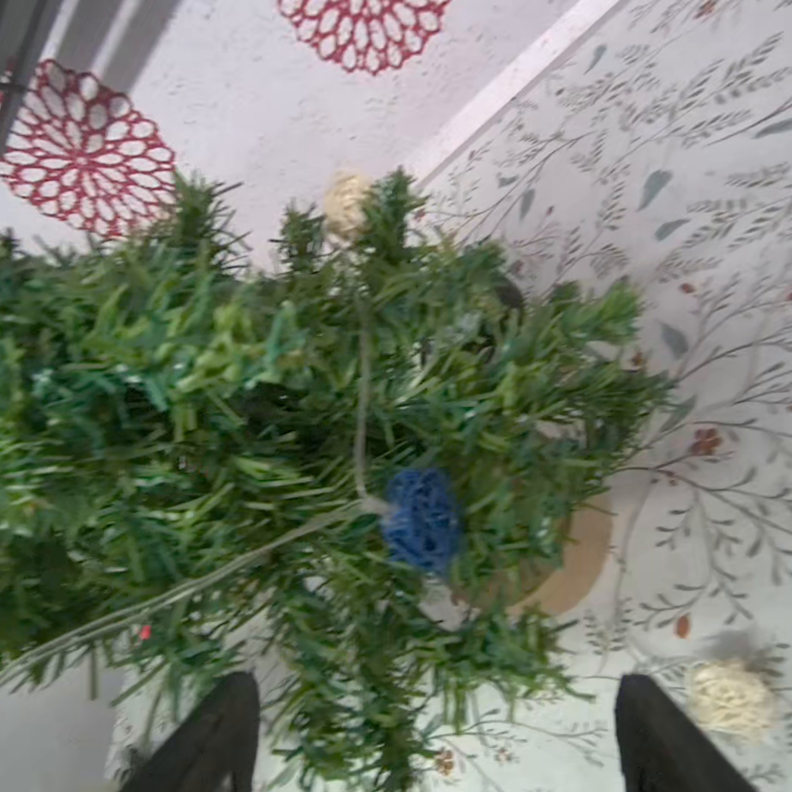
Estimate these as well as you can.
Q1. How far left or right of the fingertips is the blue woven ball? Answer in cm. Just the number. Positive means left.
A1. 0.7

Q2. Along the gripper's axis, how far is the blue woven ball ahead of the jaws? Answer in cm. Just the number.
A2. 7.6

